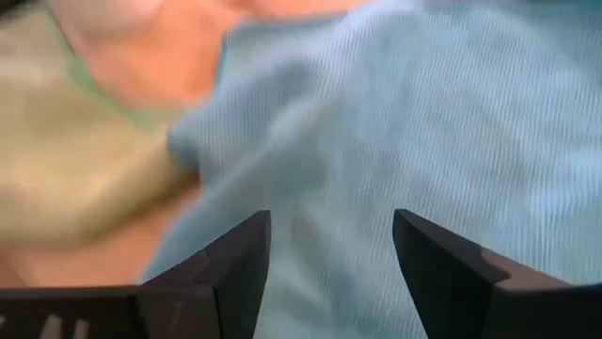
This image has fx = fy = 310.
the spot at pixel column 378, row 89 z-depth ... 18 centimeters
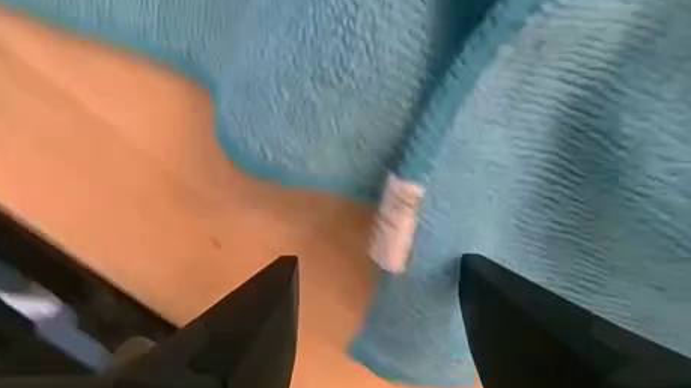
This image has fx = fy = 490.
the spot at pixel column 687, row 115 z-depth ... 10 centimeters
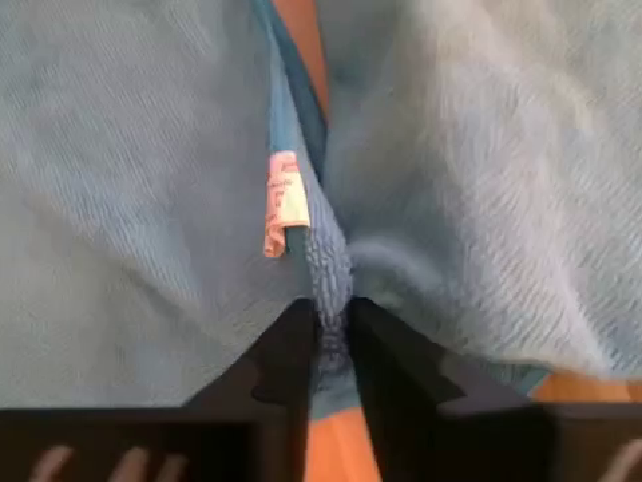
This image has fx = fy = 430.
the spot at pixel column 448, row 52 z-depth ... 10 centimeters
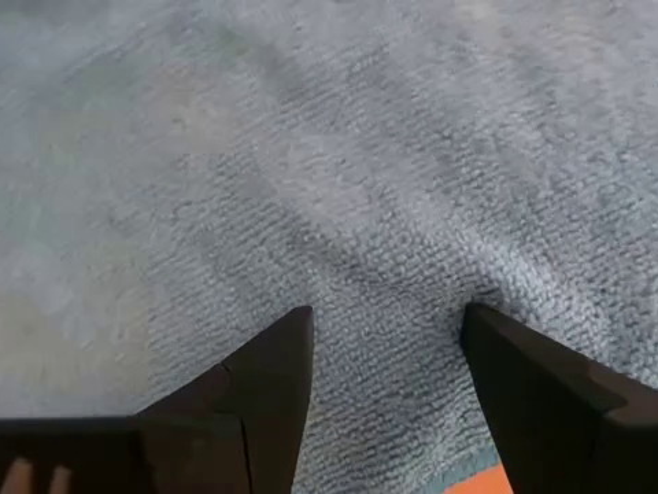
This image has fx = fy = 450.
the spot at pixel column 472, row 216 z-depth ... 10 centimeters
